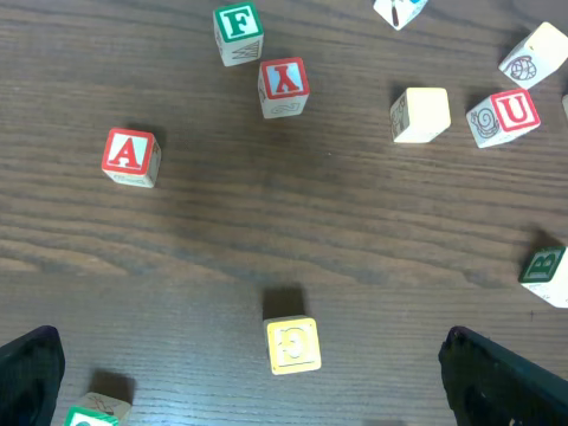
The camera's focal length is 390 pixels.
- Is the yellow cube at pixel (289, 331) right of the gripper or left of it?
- Right.
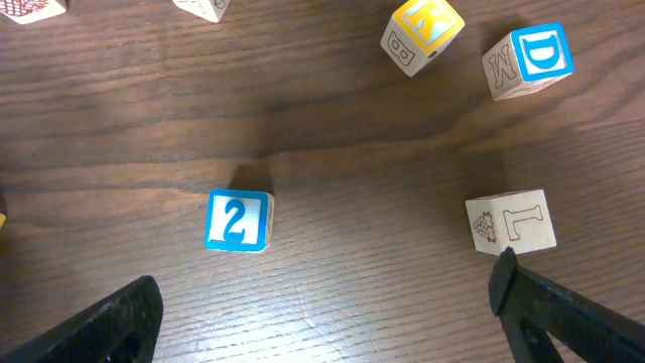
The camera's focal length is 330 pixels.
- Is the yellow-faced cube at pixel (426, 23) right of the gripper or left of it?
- Right.
